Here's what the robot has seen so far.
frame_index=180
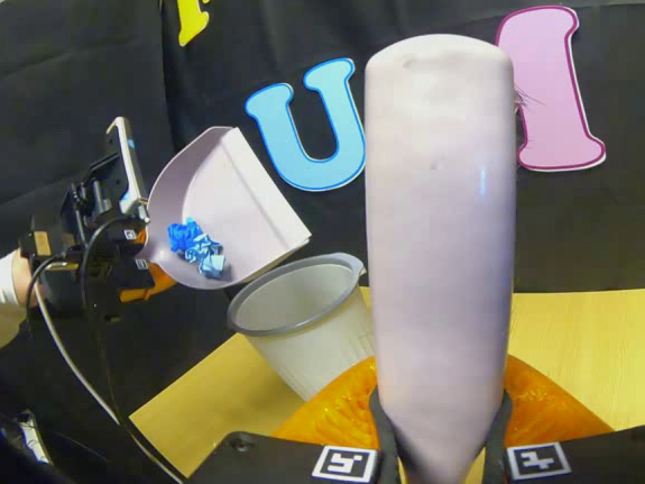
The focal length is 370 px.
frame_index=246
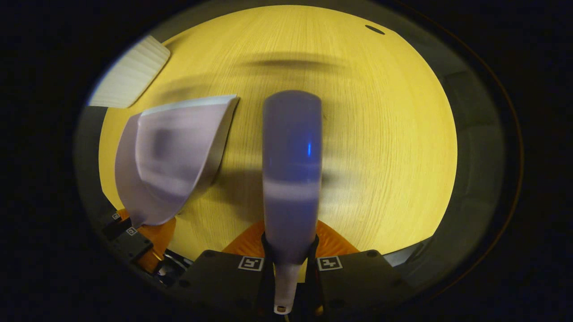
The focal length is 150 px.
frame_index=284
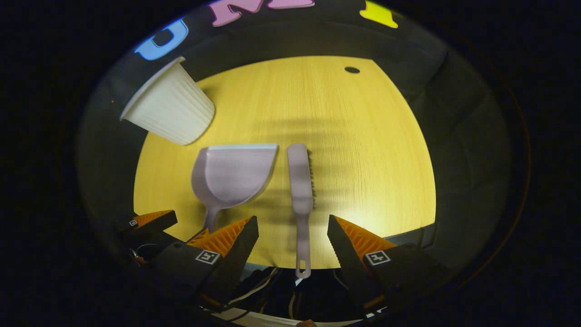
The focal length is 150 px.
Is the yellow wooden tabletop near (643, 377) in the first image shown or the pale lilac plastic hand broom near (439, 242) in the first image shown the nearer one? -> pale lilac plastic hand broom
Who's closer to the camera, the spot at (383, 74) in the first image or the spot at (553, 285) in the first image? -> spot at (383, 74) in the first image
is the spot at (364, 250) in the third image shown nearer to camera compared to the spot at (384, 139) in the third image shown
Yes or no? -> yes
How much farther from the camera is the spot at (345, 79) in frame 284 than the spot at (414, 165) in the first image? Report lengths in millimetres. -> 190
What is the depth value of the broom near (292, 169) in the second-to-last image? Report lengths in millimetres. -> 75
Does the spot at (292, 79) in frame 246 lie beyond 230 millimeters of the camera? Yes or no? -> no
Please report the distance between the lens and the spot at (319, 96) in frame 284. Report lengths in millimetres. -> 261
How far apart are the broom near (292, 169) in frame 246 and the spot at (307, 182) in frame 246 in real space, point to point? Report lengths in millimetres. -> 12
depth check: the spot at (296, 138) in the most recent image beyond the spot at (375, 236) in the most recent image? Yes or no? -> yes
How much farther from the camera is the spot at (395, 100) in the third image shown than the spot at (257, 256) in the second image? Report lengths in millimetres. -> 154
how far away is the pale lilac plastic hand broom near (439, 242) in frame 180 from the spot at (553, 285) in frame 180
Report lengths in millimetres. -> 605
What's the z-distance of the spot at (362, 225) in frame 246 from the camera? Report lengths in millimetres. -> 140
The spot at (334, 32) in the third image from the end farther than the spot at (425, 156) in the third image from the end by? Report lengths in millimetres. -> 458
